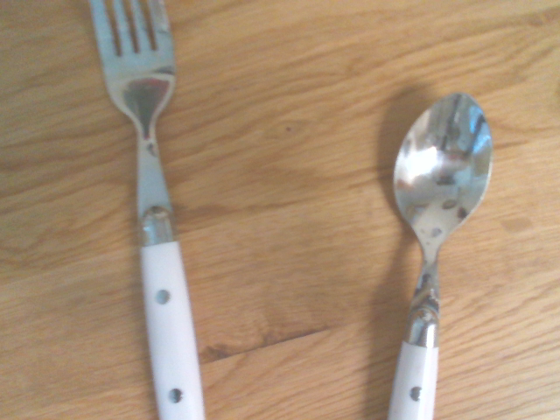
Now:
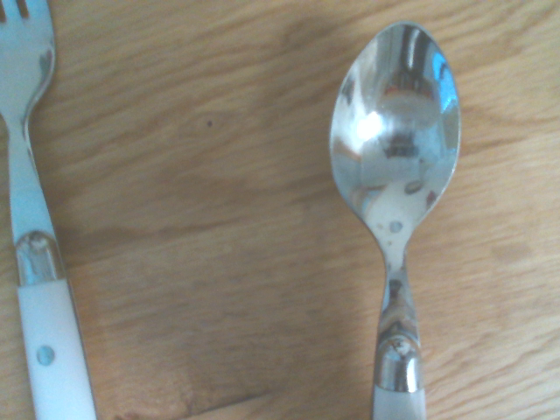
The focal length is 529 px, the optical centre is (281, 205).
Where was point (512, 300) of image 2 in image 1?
[516, 263]
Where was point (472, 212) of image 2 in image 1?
[486, 195]
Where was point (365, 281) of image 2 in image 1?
[404, 248]
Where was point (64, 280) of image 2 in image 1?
[176, 242]
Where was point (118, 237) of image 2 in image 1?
[215, 213]
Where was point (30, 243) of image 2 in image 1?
[153, 215]
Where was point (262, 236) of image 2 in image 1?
[324, 213]
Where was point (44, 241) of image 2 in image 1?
[163, 214]
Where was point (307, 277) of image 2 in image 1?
[359, 245]
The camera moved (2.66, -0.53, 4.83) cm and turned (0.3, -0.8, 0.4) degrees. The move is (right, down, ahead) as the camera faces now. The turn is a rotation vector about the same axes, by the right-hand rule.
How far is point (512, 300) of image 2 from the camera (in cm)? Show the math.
In image 1: (516, 263)
Lens distortion: small
With the camera's turn undone = (516, 263) rotated by (-0.3, 0.8, -0.4) degrees = (525, 265)
Shift in y = 265 - 300 = -35 px
Pixels from centre = 265 - 205 = 60 px
Depth = (focal length * move down - pixels from centre * move ahead) / shift = (529 * (-0.53) - 60 * 4.83) / (-35) = (-280.37 - 289.8) / (-35) = -570.17 / (-35) = 16.3 cm
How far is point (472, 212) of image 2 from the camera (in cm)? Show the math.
In image 1: (486, 195)
Lens distortion: small
With the camera's turn undone = (486, 195) rotated by (-0.3, 0.8, -0.4) degrees = (494, 196)
Shift in x = 494 - 472 = 22 px
Pixels from centre = 494 - 281 = 213 px
Depth = (focal length * move right - pixels from centre * move ahead) / shift = (529 * 2.66 - 213 * 4.83) / 22 = (1407.14 - 1028.79) / 22 = 378.35 / 22 = 17.2 cm
